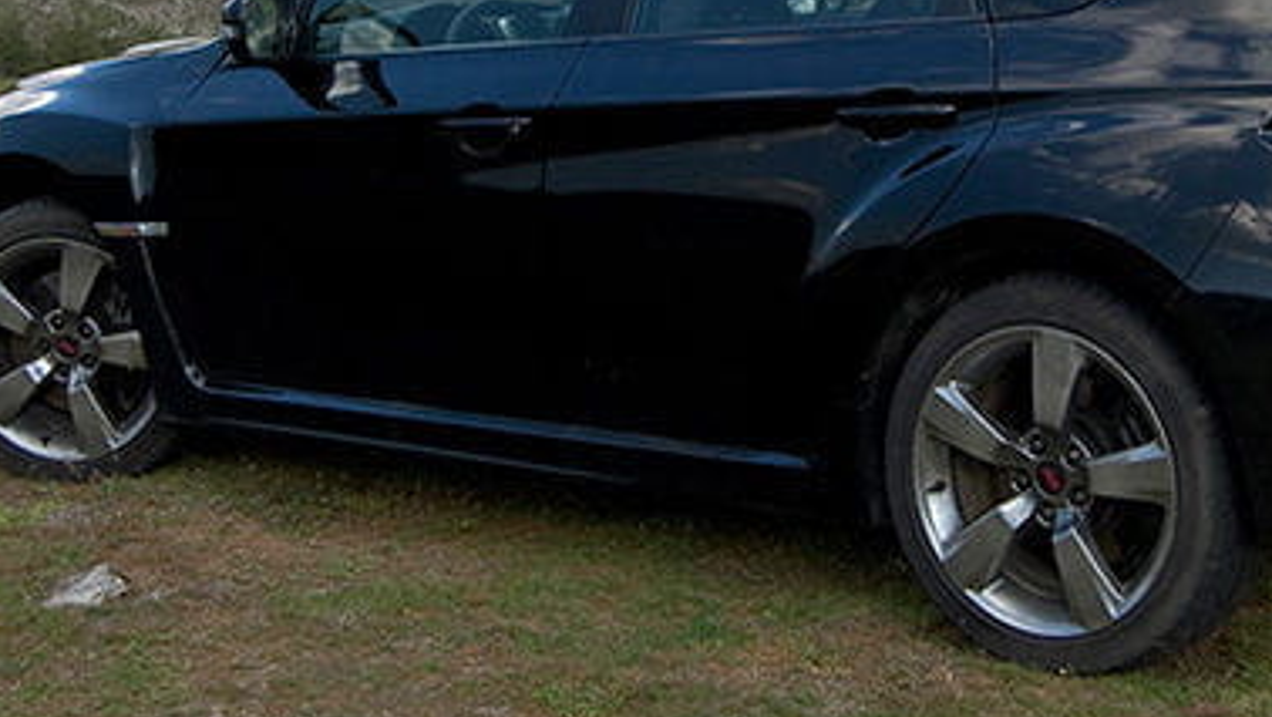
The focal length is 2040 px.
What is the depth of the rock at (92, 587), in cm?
413.5
